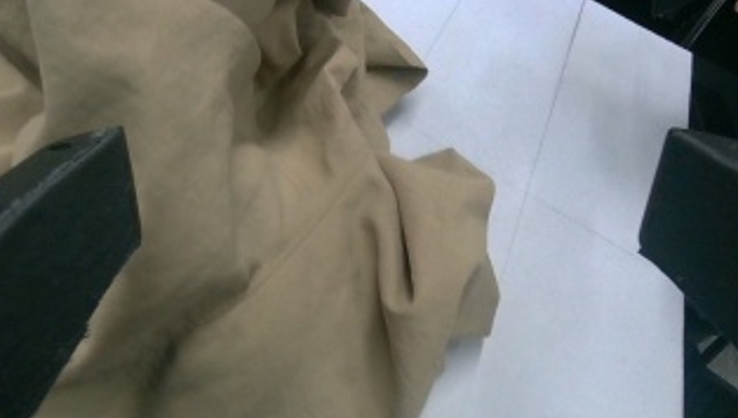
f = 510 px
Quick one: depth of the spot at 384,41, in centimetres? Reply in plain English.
It's 28.2 cm away.

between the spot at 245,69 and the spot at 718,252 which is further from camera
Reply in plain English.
Farther: the spot at 245,69

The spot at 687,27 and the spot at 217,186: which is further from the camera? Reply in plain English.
The spot at 687,27, I'd say.

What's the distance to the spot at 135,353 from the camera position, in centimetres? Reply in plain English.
11.7 cm, roughly.

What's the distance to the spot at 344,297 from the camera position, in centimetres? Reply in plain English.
Around 15.3 cm.

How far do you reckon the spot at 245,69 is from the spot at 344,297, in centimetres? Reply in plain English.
~7.3 cm

